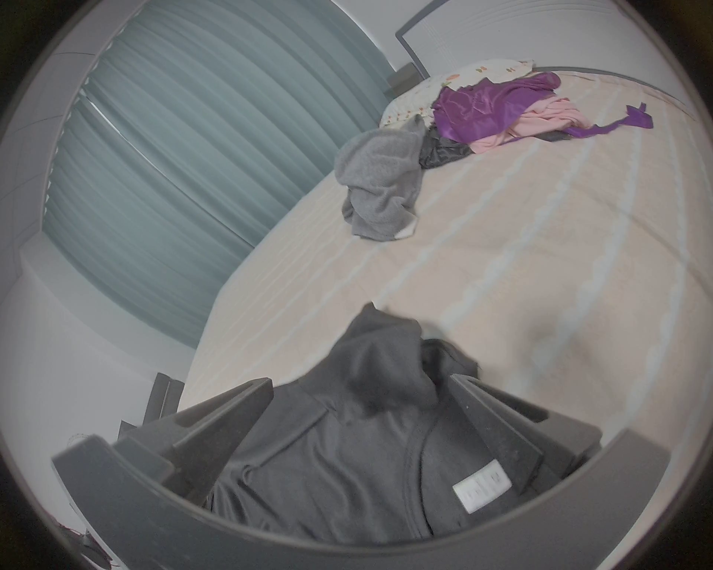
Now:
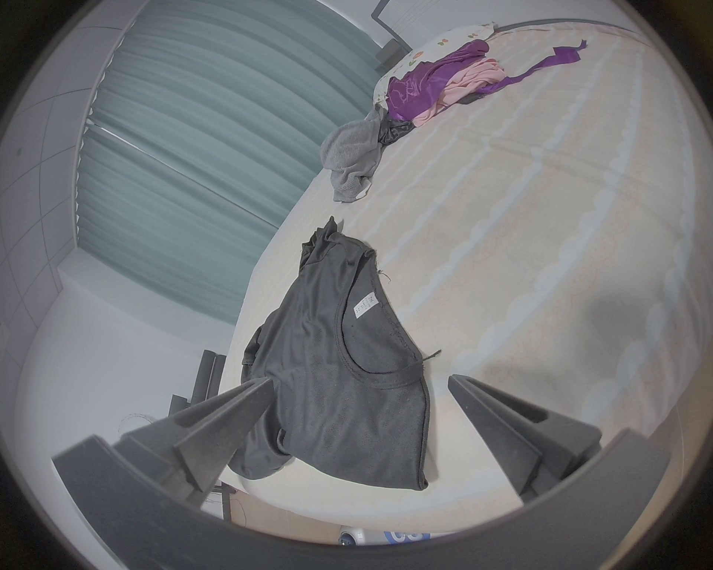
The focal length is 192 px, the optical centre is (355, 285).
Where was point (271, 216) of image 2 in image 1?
[246, 232]
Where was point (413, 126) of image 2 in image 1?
[471, 151]
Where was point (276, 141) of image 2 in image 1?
[266, 150]
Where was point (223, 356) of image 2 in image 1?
[179, 383]
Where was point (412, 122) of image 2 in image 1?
[470, 146]
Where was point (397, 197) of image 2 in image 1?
[498, 259]
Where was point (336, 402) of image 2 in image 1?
out of view
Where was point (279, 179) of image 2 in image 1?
[262, 193]
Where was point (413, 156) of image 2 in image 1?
[494, 192]
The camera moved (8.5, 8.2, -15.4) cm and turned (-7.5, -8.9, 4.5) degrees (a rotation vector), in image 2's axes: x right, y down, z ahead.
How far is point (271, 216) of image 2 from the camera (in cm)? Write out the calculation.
Match in image 1: (246, 232)
Lens distortion: too large to triangulate
Depth by eye: about 155.0 cm
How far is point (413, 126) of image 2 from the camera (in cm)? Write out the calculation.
Match in image 1: (471, 151)
Lens distortion: too large to triangulate
Depth by eye: about 35.2 cm
